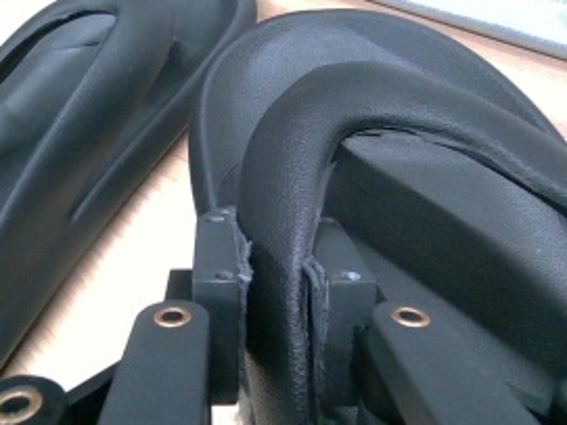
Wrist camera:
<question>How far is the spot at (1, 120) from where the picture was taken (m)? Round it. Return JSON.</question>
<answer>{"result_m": 0.21}</answer>
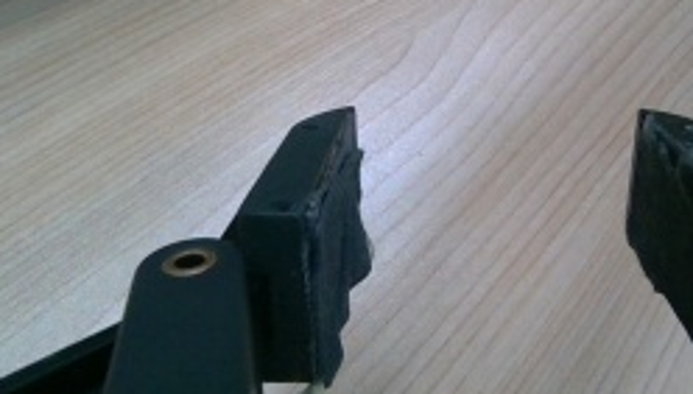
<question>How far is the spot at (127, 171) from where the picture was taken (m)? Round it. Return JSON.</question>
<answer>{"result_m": 0.17}</answer>
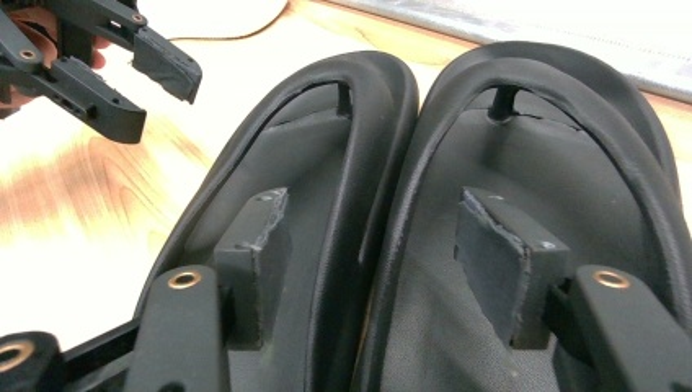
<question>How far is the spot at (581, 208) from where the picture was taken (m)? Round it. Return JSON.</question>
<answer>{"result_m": 0.15}</answer>
